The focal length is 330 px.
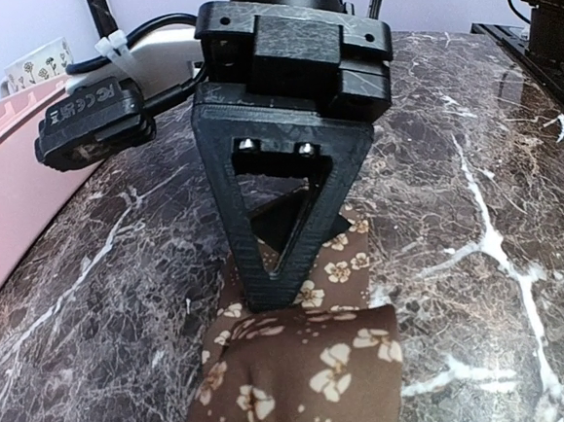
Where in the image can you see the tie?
(302, 381)

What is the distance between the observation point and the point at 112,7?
1.881 feet

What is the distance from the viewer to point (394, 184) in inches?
7.30

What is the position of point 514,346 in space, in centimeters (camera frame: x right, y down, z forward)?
(9.3, 5.4, 10.3)

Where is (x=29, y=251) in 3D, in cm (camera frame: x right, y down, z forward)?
(-18.8, 3.1, 19.9)

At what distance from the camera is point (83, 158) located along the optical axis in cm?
13.0

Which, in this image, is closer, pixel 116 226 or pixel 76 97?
pixel 76 97

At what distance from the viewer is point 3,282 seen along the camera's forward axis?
0.172 meters

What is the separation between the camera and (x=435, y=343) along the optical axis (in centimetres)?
11.4

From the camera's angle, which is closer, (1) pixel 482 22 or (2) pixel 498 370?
(2) pixel 498 370

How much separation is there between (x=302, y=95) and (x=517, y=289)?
0.123 metres

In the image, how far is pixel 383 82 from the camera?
98 millimetres

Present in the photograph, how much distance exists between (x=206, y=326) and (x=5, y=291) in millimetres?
162

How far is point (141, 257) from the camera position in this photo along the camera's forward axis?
177 millimetres

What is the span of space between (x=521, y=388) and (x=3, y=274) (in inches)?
11.55

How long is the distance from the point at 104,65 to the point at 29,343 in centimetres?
15.3

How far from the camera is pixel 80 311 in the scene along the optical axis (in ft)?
0.501
